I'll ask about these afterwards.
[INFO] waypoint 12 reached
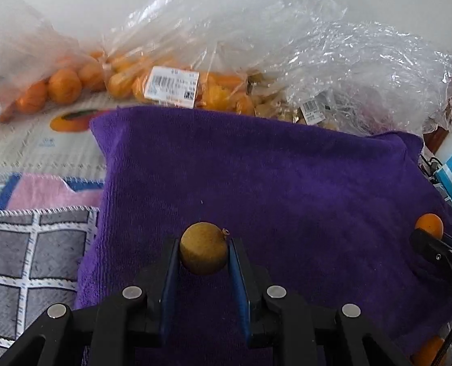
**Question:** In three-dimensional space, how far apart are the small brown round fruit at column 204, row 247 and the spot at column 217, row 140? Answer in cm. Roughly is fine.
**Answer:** Around 11 centimetres.

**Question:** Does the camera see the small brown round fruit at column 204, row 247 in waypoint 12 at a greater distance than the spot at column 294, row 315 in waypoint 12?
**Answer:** Yep.

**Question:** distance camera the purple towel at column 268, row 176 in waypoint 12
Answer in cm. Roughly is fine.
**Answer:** Around 21 centimetres.

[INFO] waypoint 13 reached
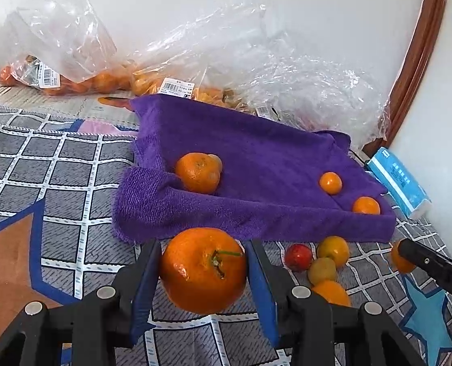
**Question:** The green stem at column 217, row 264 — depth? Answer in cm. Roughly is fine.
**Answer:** Around 10 centimetres.

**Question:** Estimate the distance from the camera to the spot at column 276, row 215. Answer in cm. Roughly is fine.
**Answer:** Around 20 centimetres.

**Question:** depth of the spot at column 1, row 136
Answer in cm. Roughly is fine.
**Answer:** Around 18 centimetres.

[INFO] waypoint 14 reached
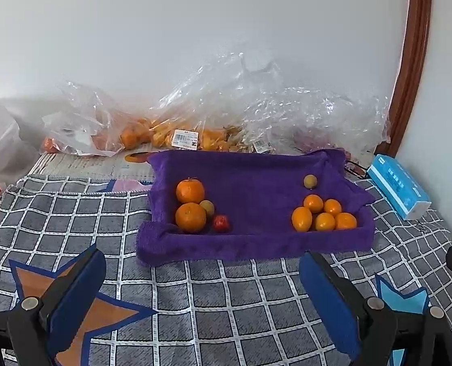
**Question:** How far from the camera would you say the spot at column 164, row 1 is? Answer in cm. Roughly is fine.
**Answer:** Around 42 centimetres.

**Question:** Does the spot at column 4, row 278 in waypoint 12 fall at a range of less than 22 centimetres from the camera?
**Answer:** Yep.

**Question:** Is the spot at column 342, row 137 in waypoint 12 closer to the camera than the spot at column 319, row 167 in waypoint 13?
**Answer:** Yep.

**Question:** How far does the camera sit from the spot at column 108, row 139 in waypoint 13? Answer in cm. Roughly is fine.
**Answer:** Around 25 centimetres.

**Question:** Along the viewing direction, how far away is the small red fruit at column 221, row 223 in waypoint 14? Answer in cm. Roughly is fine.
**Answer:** Around 34 centimetres.

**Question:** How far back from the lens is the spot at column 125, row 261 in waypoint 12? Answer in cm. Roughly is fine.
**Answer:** Around 10 centimetres.

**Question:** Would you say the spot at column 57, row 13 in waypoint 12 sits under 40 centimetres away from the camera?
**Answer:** Yep.

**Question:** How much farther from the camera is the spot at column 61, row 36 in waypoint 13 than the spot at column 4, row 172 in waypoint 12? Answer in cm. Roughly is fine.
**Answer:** 6 centimetres.

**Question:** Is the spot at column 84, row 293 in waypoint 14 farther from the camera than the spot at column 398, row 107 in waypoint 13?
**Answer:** Nope.

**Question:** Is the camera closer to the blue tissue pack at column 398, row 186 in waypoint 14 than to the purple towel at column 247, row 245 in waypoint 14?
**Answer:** Nope.

